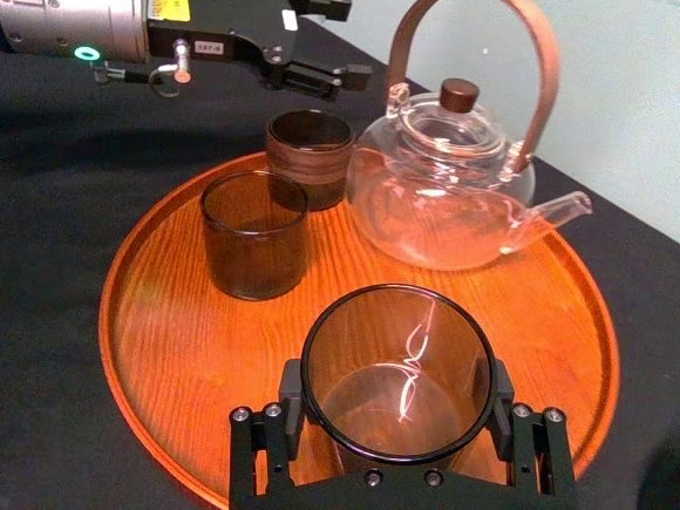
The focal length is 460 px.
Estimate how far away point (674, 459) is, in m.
0.26
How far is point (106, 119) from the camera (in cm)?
46.7
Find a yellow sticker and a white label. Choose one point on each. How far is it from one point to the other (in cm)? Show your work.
Yellow sticker: at (168, 4), depth ≈ 31.7 cm
White label: at (209, 46), depth ≈ 32.4 cm
Offset across the image ≈ 3.7 cm
Depth offset = 32.4 − 31.7 = 0.7 cm
Straight-line distance = √(offset across the image² + depth offset²) = √(3.7² + 0.7²) = 3.8 cm
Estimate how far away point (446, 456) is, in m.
0.15
